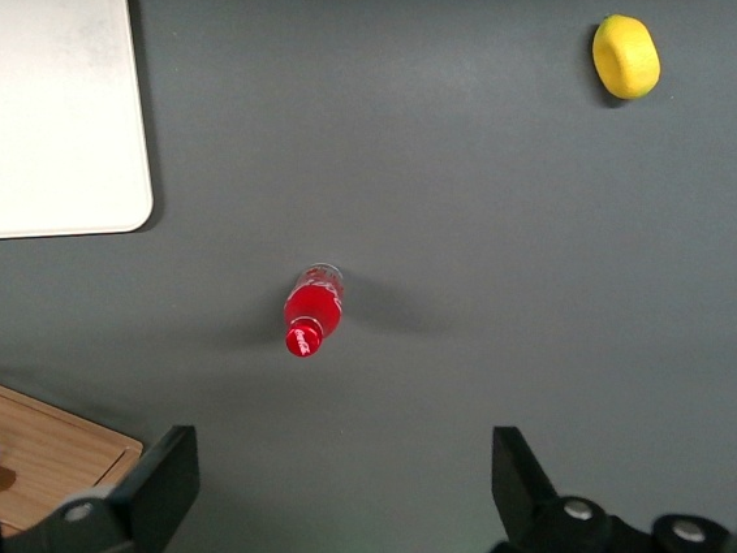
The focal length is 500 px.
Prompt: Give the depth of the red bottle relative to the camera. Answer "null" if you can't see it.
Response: 42.0 cm.

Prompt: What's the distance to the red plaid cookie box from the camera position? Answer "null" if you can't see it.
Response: null

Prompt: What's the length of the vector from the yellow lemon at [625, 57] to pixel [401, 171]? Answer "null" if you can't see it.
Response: 24.6 cm.

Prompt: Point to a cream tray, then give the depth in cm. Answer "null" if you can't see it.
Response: [39, 100], 52.8 cm

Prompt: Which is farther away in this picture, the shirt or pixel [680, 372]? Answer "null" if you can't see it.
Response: null

